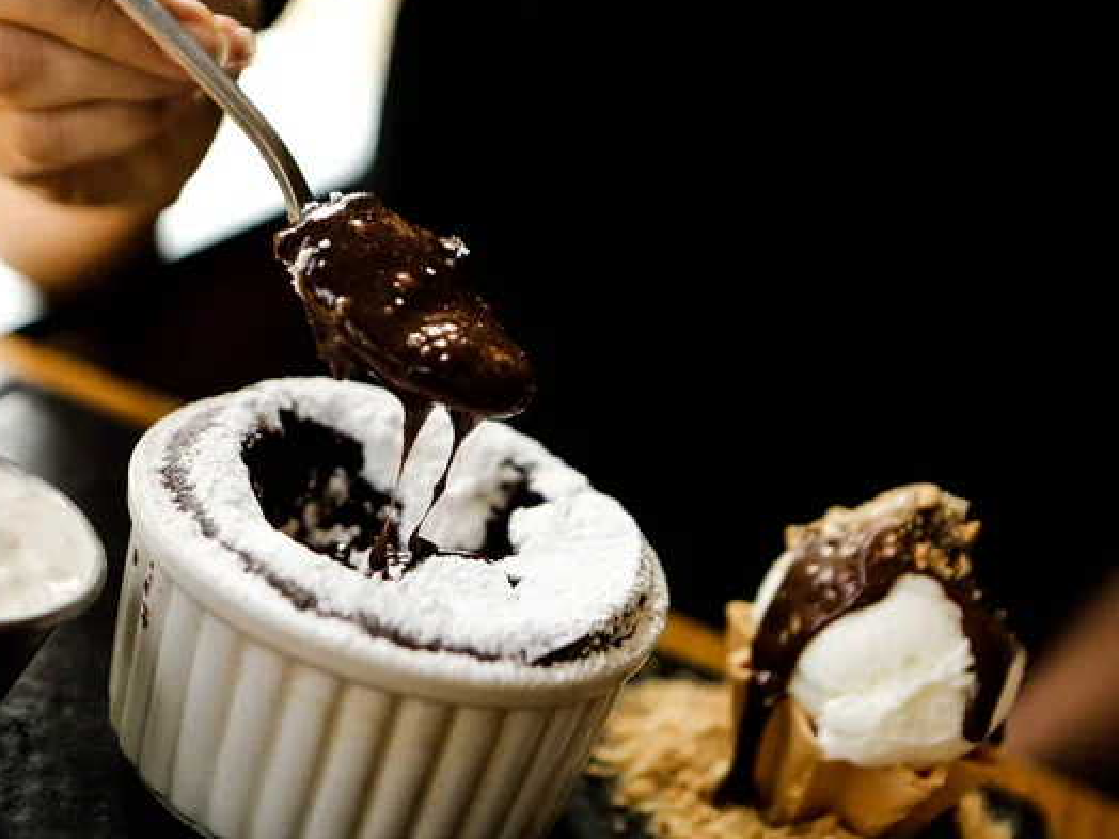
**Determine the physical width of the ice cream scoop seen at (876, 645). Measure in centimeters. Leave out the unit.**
4.7

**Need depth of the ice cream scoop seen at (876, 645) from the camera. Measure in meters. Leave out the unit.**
0.292

